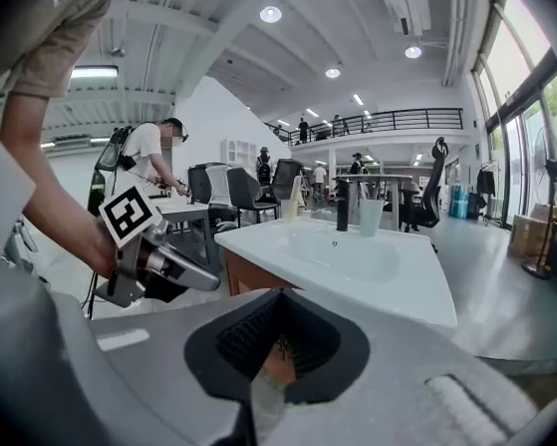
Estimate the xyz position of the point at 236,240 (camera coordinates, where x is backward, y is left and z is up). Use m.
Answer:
(-0.442, 0.125, -0.054)

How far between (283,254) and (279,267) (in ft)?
0.214

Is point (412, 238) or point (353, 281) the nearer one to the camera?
point (353, 281)

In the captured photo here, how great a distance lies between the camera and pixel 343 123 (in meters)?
5.289

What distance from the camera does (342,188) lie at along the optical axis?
19.11 inches

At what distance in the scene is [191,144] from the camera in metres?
2.617

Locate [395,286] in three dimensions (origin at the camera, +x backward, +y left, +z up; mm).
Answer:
(-204, -195, -110)

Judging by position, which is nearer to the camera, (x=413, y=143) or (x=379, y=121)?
(x=413, y=143)

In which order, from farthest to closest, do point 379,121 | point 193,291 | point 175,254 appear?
point 379,121
point 193,291
point 175,254

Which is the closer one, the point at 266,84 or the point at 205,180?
the point at 205,180

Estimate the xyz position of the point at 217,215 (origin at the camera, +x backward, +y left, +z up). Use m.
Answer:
(-2.273, 0.952, 0.121)

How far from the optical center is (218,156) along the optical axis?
328.3 cm

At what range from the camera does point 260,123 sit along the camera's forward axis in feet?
13.066

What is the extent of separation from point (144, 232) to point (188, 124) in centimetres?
345.8

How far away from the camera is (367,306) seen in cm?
17.3

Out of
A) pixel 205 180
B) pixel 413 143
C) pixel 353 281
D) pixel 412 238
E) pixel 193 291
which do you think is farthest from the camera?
pixel 413 143

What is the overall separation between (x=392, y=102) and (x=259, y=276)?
286.01 inches

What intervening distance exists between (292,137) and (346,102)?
3126mm

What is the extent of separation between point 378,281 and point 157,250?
344mm

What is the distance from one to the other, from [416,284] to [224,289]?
1434mm

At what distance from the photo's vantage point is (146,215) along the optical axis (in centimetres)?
14.9

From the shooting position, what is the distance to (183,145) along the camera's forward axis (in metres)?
2.279

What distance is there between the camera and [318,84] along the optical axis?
4.781m
